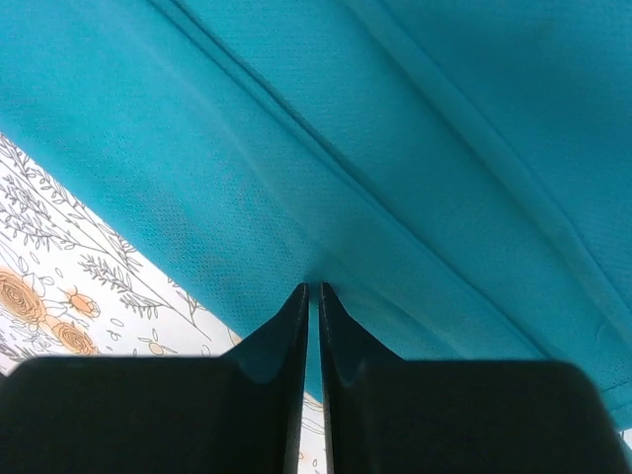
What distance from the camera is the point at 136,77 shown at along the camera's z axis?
5.03 inches

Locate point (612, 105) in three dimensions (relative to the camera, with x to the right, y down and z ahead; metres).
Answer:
(0.070, -0.032, 0.091)

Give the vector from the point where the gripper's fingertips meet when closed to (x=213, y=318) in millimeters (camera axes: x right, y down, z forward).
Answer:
(-47, 17, 32)

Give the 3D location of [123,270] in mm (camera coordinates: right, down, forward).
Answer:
(-92, 14, 185)

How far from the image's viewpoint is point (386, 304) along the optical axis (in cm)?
14.2

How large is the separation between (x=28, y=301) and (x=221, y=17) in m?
0.21

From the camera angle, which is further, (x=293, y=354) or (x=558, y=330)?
(x=558, y=330)

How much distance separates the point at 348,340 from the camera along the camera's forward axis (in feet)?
0.29

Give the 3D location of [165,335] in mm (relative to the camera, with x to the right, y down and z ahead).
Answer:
(-78, 49, 201)

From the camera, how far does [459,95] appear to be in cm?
9.9

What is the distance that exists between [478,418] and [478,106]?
0.292ft

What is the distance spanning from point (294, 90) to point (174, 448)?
102mm

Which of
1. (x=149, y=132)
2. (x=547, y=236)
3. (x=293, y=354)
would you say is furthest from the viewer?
(x=149, y=132)

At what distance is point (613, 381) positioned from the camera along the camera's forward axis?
0.13 metres

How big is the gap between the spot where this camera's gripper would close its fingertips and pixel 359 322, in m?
0.02

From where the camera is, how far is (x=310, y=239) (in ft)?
0.45

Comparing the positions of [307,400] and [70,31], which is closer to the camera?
[307,400]

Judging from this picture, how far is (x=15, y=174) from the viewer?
17.6 centimetres

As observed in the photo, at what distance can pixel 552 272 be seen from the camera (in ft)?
0.39

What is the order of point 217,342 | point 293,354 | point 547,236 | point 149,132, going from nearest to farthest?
point 293,354 < point 547,236 < point 149,132 < point 217,342

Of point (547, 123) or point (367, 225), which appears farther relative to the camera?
point (367, 225)

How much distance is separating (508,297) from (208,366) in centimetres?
11.7

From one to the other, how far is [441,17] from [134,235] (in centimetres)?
13.5

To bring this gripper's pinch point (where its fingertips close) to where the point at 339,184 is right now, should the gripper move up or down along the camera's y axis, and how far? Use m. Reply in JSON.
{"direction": "up", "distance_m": 0.037}

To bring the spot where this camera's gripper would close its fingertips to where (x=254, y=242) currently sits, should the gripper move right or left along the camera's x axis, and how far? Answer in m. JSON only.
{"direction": "left", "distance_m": 0.022}

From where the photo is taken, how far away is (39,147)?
0.492ft

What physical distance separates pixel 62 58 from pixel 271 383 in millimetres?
145
